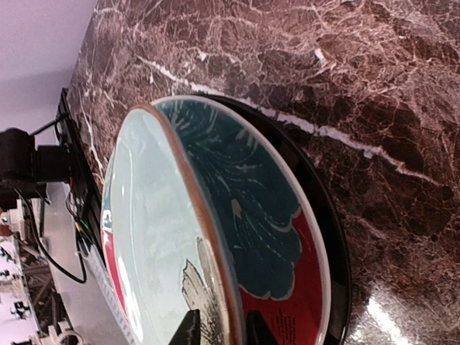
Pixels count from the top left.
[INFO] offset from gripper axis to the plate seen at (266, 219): 20 millimetres right / 21 millimetres up
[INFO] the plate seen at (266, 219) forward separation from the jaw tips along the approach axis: 42 millimetres
